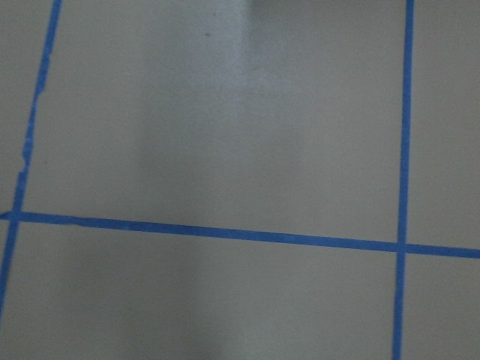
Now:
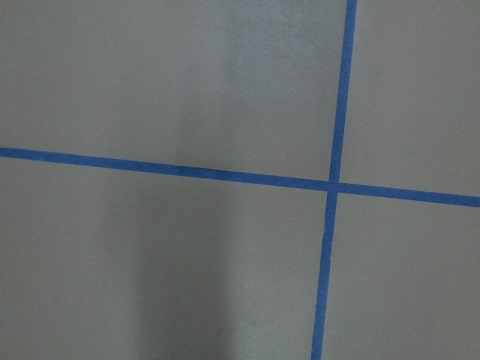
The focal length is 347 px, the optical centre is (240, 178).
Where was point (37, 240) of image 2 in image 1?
[122, 309]
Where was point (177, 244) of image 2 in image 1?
[260, 307]
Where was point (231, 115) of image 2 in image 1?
[306, 183]
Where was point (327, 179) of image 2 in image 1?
[396, 241]
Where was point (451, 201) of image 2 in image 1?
out of view
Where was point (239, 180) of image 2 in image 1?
[316, 244]
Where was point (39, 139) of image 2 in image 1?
[124, 208]
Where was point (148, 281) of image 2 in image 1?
[233, 346]
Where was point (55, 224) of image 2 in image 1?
[140, 292]
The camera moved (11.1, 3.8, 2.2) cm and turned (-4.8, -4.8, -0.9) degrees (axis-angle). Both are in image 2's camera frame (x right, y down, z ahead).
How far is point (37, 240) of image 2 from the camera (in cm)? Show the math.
Same point in image 1: (122, 309)
Lens distortion: small
With the camera's turn undone = (122, 309) rotated by (4.8, 4.8, 0.9) degrees = (155, 272)
Shift in x = 155 - 37 = 118 px
Pixels from centre = 155 - 240 = -85 px
Depth = (focal length * move right - pixels from centre * move ahead) / shift = (347 * 11.1 - (-85) * 2.2) / 118 = (3851.7 - (-187)) / 118 = 4038.7 / 118 = 34.2 cm
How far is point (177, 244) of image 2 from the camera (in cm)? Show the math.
Same point in image 1: (260, 307)
Lens distortion: small
With the camera's turn undone = (260, 307) rotated by (4.8, 4.8, 0.9) degrees = (287, 276)
Shift in x = 287 - 177 = 110 px
Pixels from centre = 287 - 240 = 47 px
Depth = (focal length * move right - pixels from centre * move ahead) / shift = (347 * 11.1 - 47 * 2.2) / 110 = (3851.7 - 103.4) / 110 = 3748.3 / 110 = 34.1 cm
